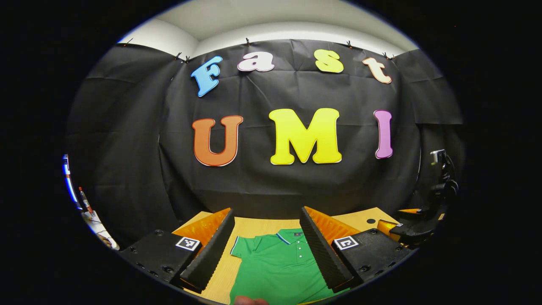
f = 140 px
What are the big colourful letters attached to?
The letters are on a black cloth hanging at the back.
Camera-to-surface at (317, 120) range?
57.6 cm.
am i right that the counter at (254, 226) is further from camera than the surface at (208, 120)
No.
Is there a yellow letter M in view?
Yes, there is.
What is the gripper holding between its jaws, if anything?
Nothing that can be seen.
